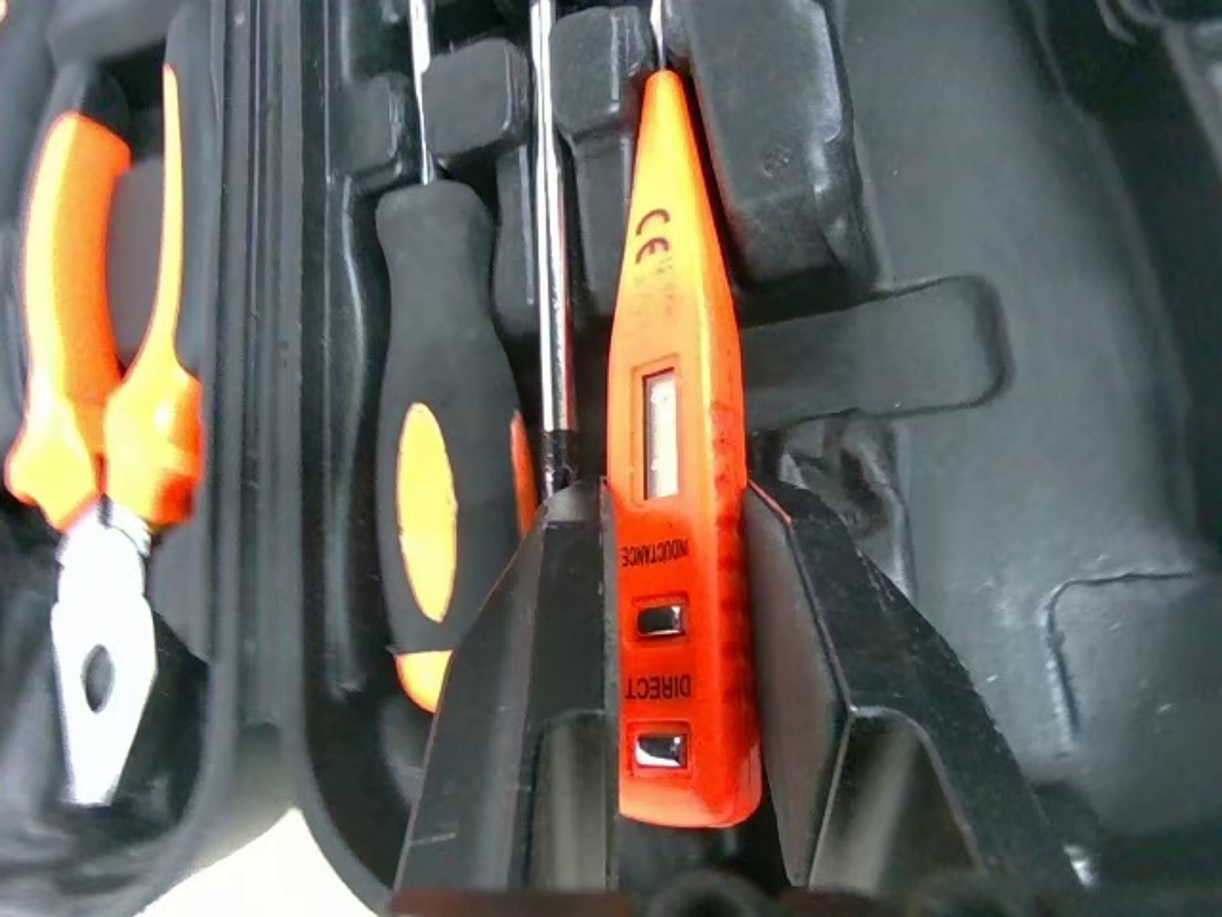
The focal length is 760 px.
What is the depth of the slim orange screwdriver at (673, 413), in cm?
10.2
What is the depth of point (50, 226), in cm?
14.5
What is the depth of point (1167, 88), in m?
0.09
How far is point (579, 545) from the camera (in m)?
0.08
